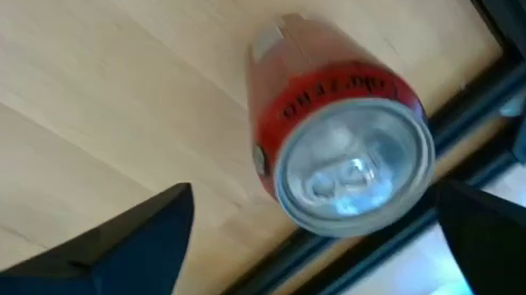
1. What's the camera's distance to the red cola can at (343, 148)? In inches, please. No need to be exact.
Approximately 4 in
